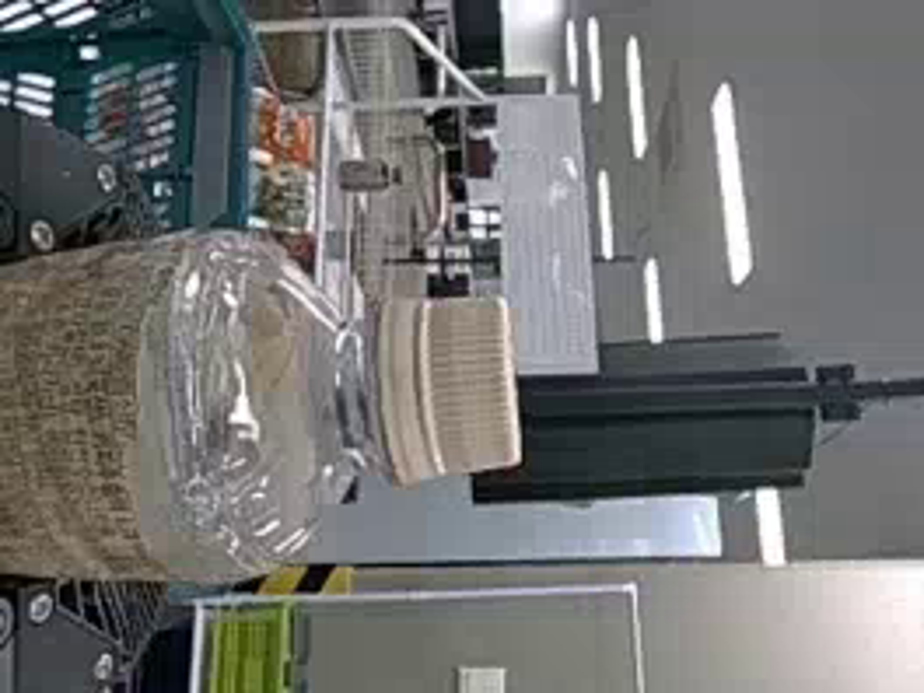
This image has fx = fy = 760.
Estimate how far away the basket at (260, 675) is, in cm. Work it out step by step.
Real span ~ 21.1 cm
Opposite edges: (213, 674), (297, 677)
Span in the image = sqrt((297 - 213)**2 + (677 - 674)**2) = 84 px
Depth = focal length * real span / span in the image = 760 * 21.1 / 84 = 190.9 cm
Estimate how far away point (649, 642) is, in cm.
215.1
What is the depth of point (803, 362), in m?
3.58
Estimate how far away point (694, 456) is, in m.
1.58
